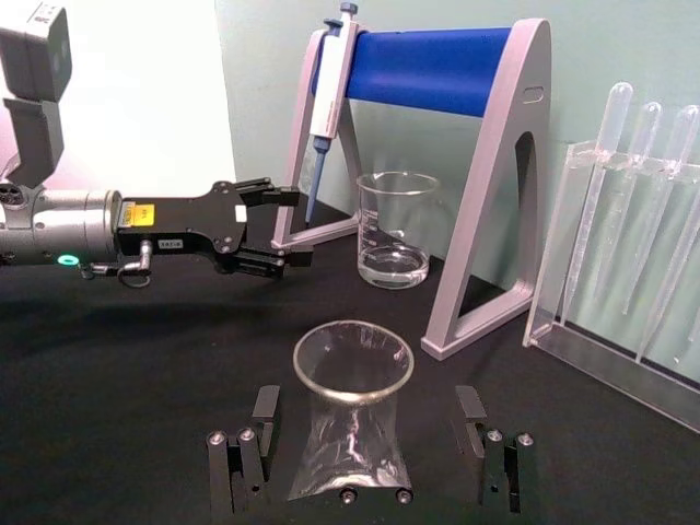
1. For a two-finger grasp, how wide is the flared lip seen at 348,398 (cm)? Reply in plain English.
In reality, the flared lip seen at 348,398 is 4.6 centimetres wide.
